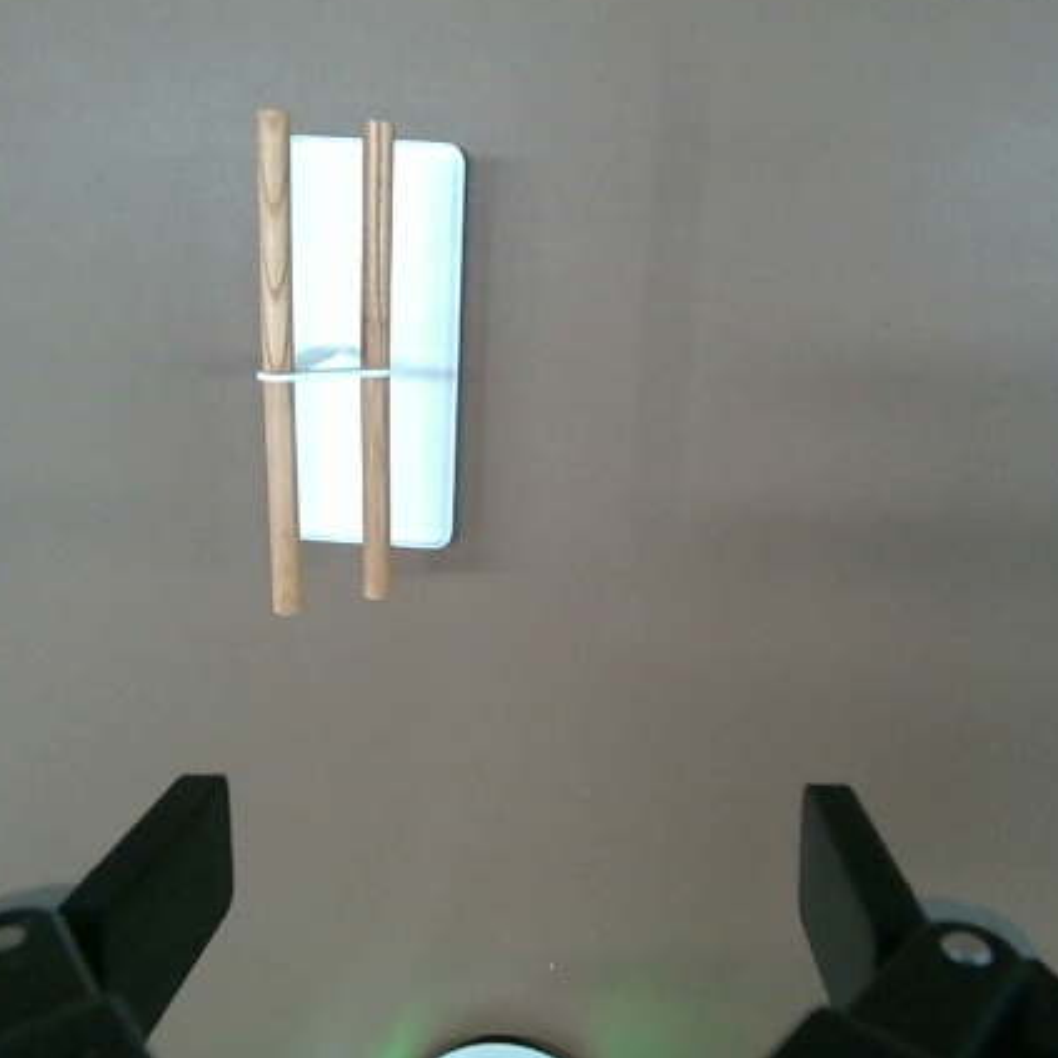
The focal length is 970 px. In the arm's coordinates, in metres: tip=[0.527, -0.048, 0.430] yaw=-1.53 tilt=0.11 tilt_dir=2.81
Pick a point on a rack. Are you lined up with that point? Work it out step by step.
Rack: at (373, 353)
Where the gripper would land: (589, 442)
Error right in the picture ≈ -0.103 m
Error up in the picture ≈ 0.062 m
Picture right, in the arm's axes = (cos(yaw), sin(yaw)) = (cos(-1.53), sin(-1.53)) = (0.041, -0.999)
Picture up, in the arm's axes = (-sin(yaw), cos(yaw)) = (0.999, 0.041)
Move = error right × picture right + error up × picture up = -0.103 × (0.041, -0.999) + 0.062 × (0.999, 0.041) = (0.058, 0.105) m
New position = tip + move = (0.527, -0.048) + (0.058, 0.105) = (0.585, 0.057) m
Length of the move = √(0.058² + 0.105²) = 0.120 m
Lined up (within 0.02 m)? 0.120 ≥ 0.02, so no
